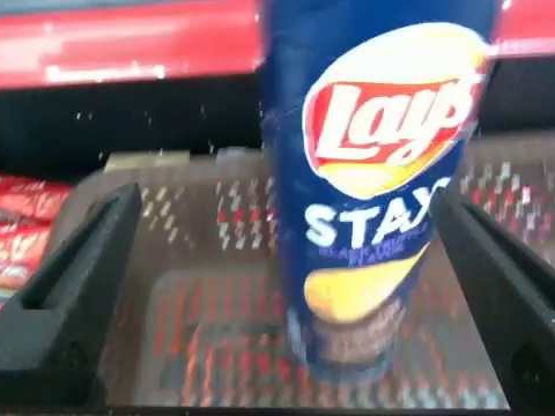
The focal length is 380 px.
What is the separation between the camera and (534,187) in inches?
10.36

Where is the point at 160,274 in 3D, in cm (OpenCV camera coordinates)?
(-8.4, 4.8, 26.8)

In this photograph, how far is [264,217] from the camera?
0.839 feet

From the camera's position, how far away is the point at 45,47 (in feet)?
0.786

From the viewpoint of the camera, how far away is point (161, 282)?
267 mm

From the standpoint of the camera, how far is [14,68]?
0.794 feet

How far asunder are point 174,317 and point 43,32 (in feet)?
0.673

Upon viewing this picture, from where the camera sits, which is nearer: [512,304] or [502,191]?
[512,304]

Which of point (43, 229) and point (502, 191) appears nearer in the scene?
point (502, 191)

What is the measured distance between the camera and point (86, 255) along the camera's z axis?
0.284 ft

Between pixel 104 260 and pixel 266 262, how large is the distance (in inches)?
7.53

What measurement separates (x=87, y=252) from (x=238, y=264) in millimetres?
189

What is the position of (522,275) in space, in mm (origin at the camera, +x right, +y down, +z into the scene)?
(55, 15, 88)

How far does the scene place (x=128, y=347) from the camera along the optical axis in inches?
9.41

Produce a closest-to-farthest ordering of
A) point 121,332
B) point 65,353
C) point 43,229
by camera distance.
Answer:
point 65,353 → point 121,332 → point 43,229

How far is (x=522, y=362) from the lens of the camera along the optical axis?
0.270 ft

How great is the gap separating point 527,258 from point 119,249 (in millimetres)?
102
